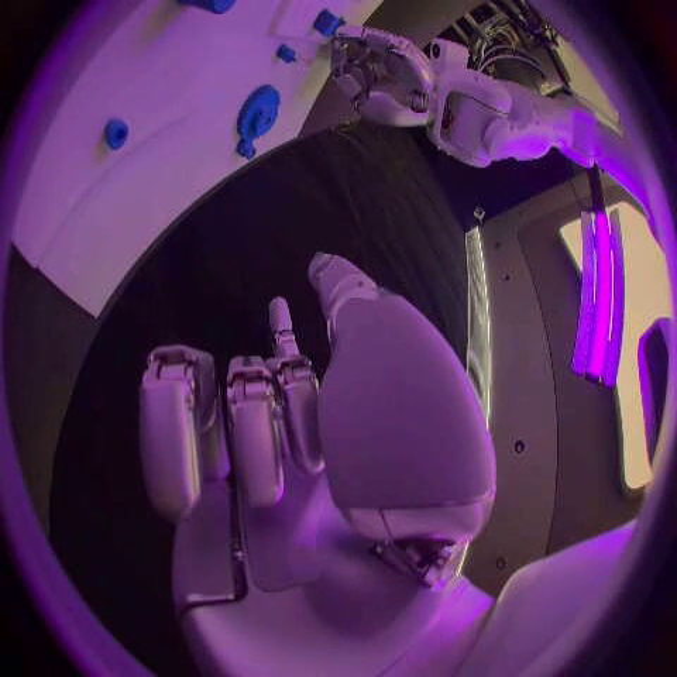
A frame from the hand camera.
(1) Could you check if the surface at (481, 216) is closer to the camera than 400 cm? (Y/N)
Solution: Y
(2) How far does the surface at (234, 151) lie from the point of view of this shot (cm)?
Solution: About 18.0 cm.
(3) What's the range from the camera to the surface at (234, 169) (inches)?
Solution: I'd say 8.2 in.
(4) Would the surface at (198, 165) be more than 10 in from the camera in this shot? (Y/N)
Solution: N
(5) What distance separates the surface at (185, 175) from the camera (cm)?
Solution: 13.6 cm, roughly.
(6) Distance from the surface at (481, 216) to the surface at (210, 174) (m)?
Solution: My estimate is 3.024 m.
